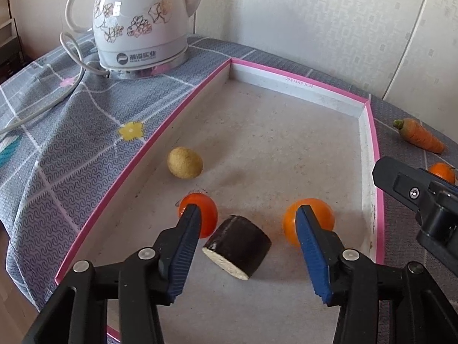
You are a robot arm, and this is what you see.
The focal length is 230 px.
Input: Check this for me: is the yellow fruit at 185,163 narrower than 5 centimetres?
Output: yes
Input: Is the white kettle a place that the red tomato at 208,209 reaches by moving closer to the camera or farther from the camera?
Output: farther
Input: Consider the yellow fruit at 185,163. Is the carrot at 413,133 to its right or its left in the image?
Output: right
Input: in the picture, is the pink-rimmed box at 277,138 down or up relative to the white kettle?
Output: down
